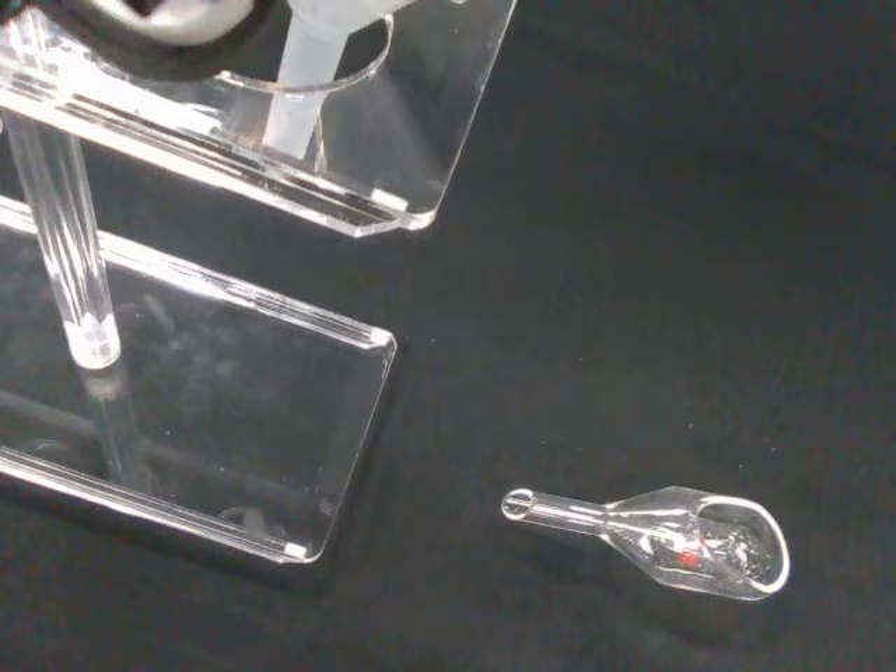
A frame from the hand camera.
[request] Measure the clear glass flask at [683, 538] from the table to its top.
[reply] 2.2 cm.
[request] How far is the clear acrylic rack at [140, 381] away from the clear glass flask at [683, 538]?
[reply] 20.4 cm.
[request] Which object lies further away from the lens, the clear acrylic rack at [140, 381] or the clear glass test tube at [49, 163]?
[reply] The clear acrylic rack.
